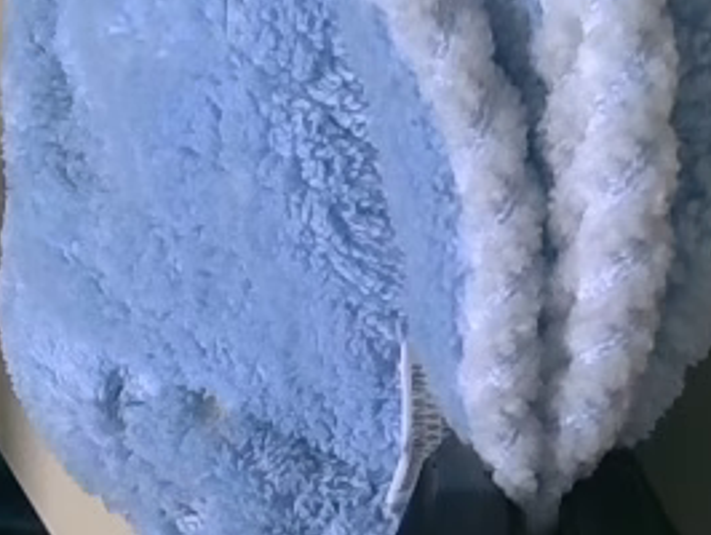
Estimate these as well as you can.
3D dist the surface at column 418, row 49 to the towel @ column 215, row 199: 58 millimeters
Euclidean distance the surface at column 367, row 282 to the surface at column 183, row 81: 42 millimeters
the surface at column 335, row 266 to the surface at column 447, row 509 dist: 47 millimeters
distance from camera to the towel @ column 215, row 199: 150 millimeters
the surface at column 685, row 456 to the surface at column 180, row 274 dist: 77 millimeters
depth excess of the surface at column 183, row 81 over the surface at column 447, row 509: 54 millimeters
